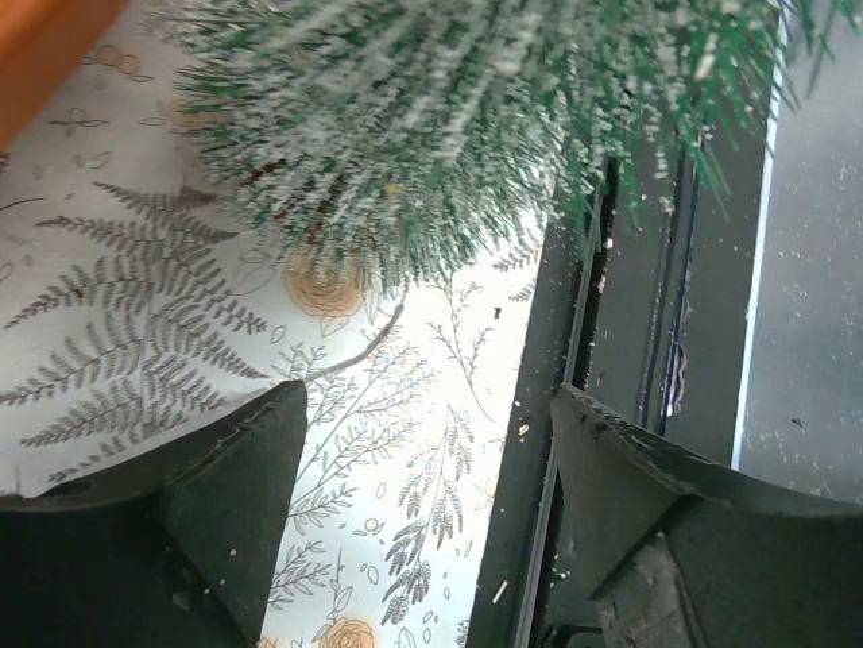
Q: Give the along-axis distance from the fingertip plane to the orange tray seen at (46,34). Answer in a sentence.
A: The approach depth from the fingertips to the orange tray seen at (46,34) is about 70 mm.
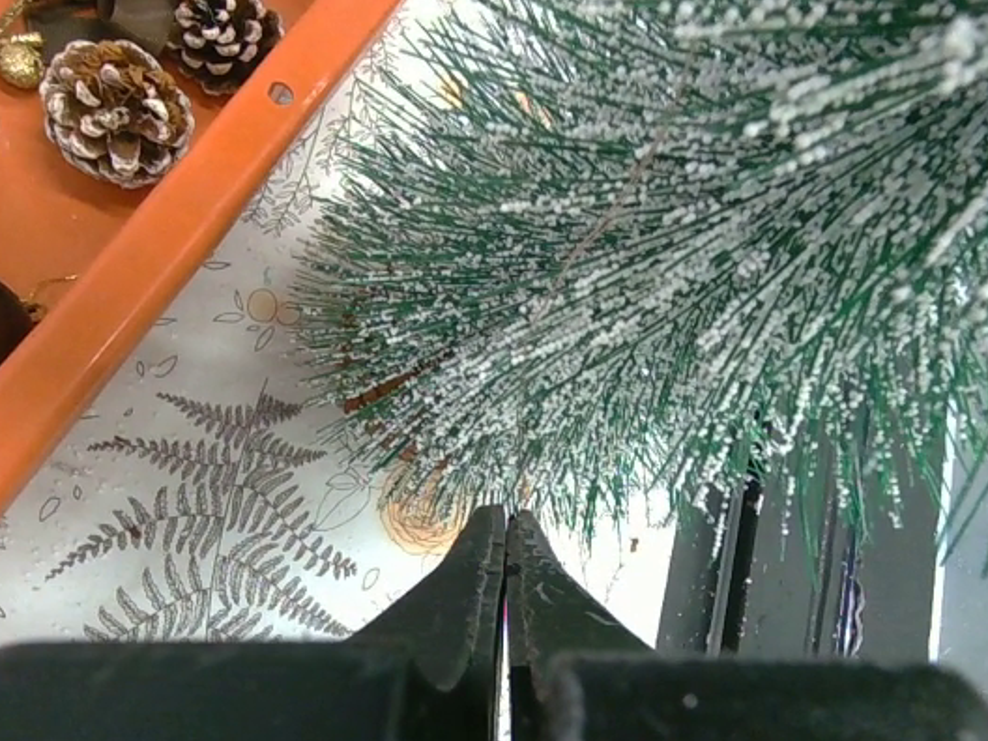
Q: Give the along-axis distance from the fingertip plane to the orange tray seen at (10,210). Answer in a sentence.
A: The approach depth from the fingertips to the orange tray seen at (10,210) is about 127 mm.
